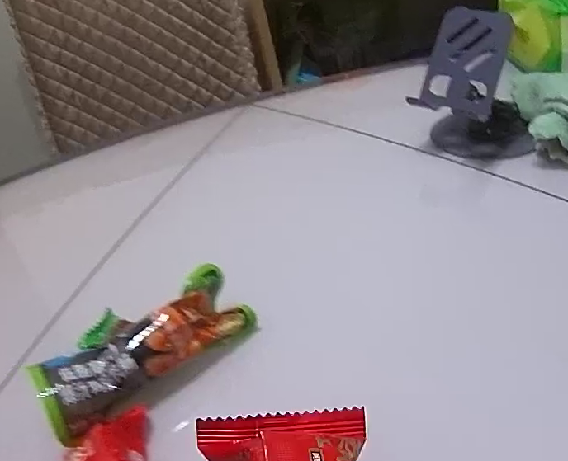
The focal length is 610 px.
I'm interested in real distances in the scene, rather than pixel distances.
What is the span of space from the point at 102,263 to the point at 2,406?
13.0cm

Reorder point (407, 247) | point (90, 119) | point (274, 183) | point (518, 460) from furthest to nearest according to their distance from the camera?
1. point (90, 119)
2. point (274, 183)
3. point (407, 247)
4. point (518, 460)

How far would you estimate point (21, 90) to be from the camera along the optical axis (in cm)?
136.3

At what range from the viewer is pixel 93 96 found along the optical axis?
3.747 feet

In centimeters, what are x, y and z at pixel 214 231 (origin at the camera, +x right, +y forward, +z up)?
(-4.6, 41.1, 0.0)

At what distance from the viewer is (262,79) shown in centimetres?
113.9

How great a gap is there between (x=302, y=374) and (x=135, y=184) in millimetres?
281

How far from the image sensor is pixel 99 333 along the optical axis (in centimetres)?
31.2

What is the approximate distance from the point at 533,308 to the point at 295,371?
0.122m

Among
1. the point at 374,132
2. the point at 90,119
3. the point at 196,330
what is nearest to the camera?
the point at 196,330

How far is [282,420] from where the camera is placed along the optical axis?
14.8 cm

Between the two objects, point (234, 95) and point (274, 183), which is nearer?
point (274, 183)

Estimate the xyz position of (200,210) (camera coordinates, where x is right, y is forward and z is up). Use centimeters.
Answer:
(-6.0, 44.1, 1.5)

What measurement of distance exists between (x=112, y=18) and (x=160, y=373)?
96.5cm

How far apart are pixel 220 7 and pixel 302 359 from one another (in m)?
0.943

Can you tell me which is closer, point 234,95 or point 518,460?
point 518,460

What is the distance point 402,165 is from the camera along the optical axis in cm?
43.2

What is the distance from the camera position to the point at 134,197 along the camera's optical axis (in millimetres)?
485

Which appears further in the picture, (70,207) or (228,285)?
(70,207)

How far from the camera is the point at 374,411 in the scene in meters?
0.255

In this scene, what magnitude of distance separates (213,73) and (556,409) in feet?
3.342

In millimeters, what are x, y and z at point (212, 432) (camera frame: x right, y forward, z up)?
(-18, 149, -51)

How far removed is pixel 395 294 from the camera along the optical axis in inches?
12.45
